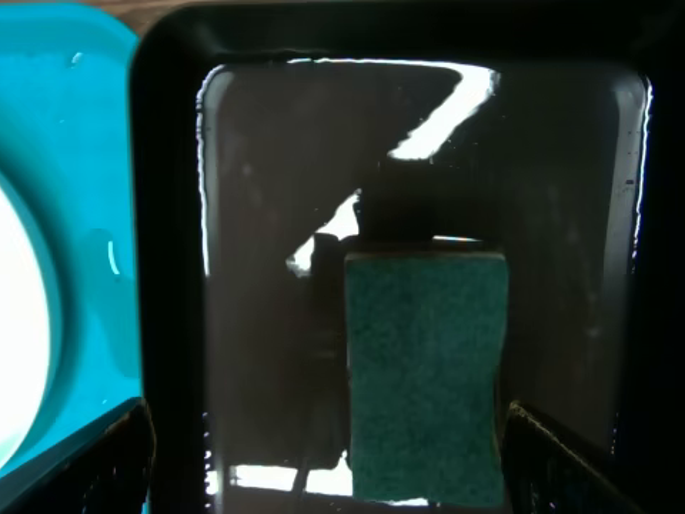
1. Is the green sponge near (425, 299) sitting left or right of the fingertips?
right
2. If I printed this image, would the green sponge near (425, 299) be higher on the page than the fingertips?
yes
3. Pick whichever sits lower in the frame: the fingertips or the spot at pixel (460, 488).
the spot at pixel (460, 488)
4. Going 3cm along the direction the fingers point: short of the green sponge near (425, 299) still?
yes
